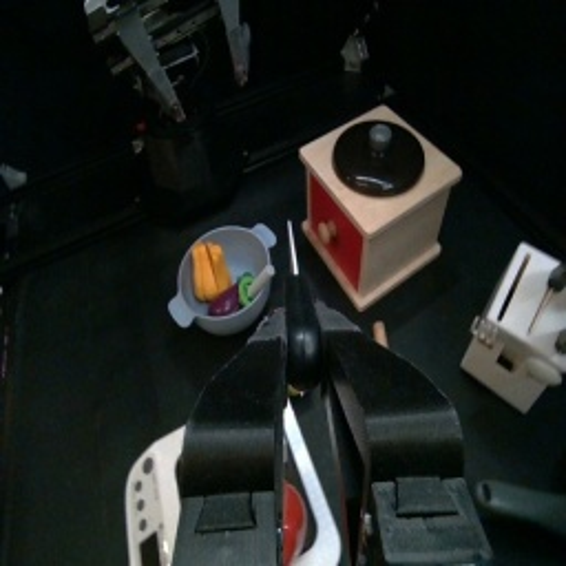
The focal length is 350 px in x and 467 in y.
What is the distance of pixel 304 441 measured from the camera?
1.280 ft

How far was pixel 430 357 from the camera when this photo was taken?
43.3 cm

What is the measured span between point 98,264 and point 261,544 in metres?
0.579

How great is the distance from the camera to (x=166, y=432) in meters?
0.404

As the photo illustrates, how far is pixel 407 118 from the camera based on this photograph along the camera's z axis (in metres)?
0.688

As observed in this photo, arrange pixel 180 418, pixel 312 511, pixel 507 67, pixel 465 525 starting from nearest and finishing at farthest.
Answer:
pixel 465 525
pixel 312 511
pixel 180 418
pixel 507 67

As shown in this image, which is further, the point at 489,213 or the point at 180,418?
the point at 489,213

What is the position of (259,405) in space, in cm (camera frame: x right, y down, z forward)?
(-0.6, 2.2, 8.0)

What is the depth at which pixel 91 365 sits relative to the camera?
46.0 centimetres

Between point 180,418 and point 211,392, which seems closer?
point 211,392

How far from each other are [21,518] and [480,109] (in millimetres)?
747

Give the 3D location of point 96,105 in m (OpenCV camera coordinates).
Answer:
(-0.371, -0.260, 0.677)

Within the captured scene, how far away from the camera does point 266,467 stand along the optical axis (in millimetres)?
71

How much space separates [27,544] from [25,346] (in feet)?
0.699

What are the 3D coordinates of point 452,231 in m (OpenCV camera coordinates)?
(0.259, -0.058, 0.535)

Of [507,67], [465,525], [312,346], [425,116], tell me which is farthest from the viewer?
[425,116]

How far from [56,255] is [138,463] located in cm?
35.1

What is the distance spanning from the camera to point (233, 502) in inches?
2.80

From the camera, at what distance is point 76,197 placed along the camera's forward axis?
65.7cm

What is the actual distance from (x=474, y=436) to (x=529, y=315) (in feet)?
0.402

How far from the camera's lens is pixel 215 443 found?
0.072m

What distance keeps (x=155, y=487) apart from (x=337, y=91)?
0.674 metres

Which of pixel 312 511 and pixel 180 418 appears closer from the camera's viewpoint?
pixel 312 511
